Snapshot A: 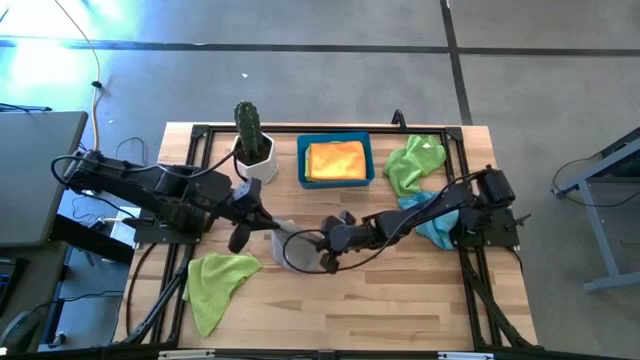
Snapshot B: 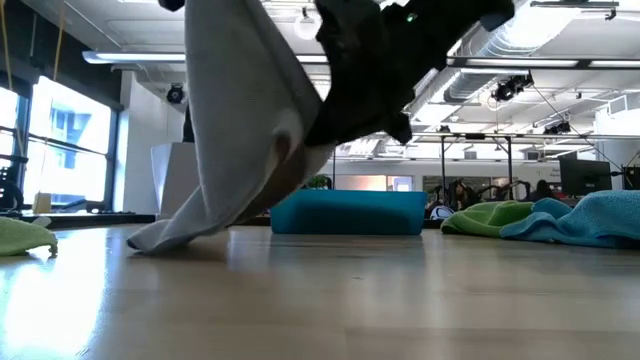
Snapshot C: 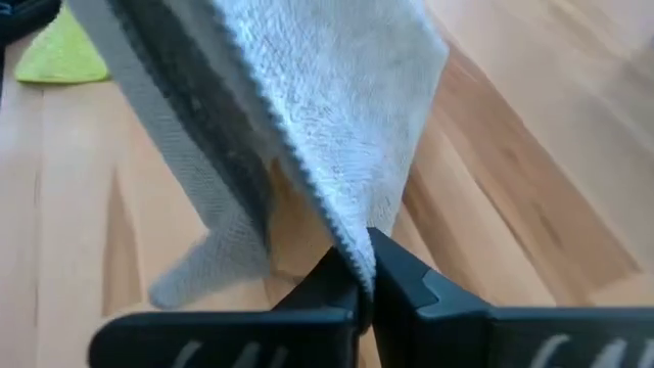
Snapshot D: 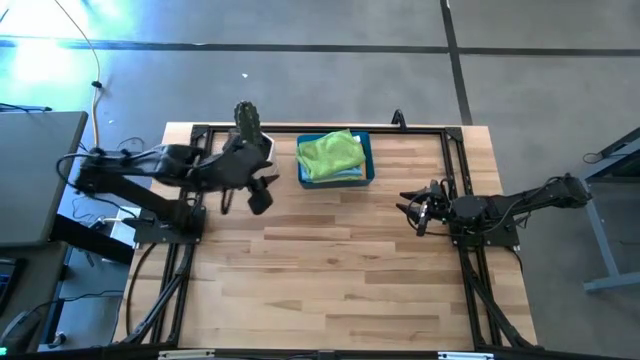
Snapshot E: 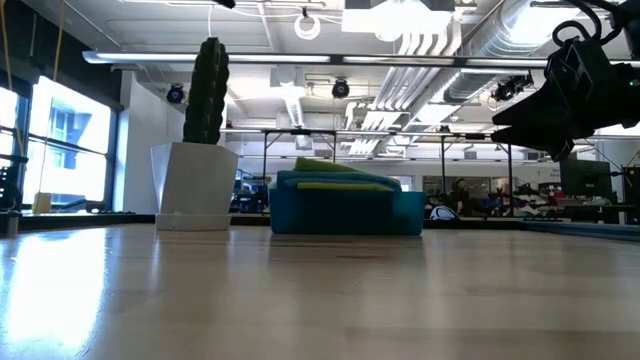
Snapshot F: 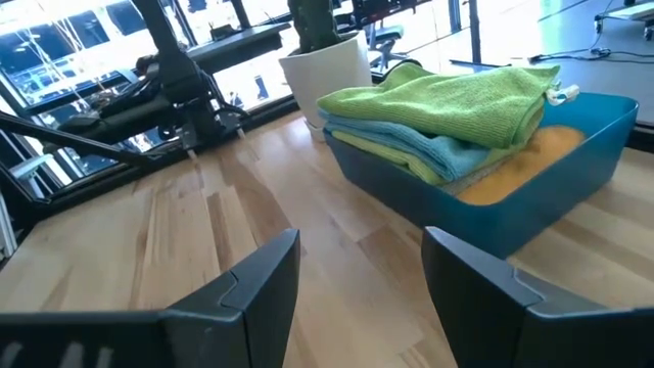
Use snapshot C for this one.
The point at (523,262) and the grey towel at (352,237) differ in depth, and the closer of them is the grey towel at (352,237).
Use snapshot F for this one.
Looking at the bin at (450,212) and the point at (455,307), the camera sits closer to the point at (455,307).
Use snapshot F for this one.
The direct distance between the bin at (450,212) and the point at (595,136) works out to 126 mm.
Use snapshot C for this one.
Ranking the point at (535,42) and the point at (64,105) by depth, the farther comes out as the point at (64,105).
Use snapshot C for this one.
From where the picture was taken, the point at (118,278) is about 233 mm away.
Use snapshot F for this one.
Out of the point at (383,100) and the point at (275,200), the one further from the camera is the point at (275,200).
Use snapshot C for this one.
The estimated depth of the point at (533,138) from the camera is 204 mm.
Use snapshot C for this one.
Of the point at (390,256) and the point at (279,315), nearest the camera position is the point at (279,315).
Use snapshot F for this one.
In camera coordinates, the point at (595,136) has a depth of 251 mm.
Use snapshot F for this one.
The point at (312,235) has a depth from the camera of 357 mm.
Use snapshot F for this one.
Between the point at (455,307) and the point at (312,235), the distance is 280 mm.
